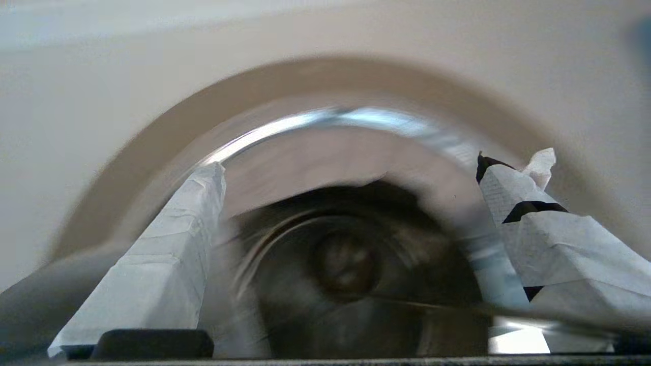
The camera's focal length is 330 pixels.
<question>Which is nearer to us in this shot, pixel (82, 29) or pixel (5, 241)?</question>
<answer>pixel (5, 241)</answer>
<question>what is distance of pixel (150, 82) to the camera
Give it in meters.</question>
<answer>0.210 m</answer>
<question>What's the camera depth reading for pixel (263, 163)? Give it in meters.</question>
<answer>0.191 m</answer>
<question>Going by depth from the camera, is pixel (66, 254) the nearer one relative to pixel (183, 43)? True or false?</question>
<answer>true</answer>
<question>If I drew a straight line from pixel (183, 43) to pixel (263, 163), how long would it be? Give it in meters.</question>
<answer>0.106 m</answer>
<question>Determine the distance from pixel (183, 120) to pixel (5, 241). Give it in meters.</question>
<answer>0.116 m</answer>
